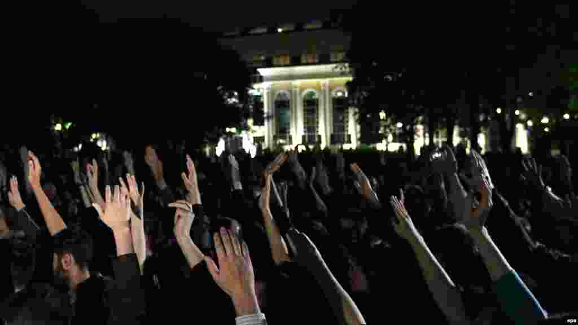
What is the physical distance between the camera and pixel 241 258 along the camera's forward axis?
278 centimetres

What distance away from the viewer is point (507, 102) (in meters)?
37.2

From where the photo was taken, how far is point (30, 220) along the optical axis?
19.5 ft

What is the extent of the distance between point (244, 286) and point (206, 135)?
5039cm

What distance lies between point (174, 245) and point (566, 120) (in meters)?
36.7

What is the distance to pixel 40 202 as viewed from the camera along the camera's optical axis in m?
5.13

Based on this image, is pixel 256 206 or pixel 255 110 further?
pixel 255 110

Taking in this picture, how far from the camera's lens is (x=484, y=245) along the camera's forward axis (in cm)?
343

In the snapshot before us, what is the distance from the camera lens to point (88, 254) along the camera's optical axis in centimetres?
389

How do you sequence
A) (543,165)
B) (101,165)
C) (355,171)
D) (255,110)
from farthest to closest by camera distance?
(255,110)
(543,165)
(101,165)
(355,171)

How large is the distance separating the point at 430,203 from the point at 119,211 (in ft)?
14.1

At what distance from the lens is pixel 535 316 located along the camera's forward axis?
3.01 meters

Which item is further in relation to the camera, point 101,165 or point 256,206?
point 101,165

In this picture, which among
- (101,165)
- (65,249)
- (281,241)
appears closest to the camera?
(65,249)

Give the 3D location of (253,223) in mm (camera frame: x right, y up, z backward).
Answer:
(-315, -537, -6145)

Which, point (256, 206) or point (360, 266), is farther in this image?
point (256, 206)

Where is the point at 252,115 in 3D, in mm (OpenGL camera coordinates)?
(-3188, 4078, -61312)

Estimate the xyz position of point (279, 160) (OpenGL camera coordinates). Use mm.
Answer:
(-87, 17, -6164)

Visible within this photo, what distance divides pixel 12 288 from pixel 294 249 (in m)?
2.26

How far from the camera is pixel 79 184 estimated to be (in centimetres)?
947

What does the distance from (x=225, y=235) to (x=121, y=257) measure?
997 mm

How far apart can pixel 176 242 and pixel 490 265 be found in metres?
2.87

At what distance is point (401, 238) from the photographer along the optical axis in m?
4.48
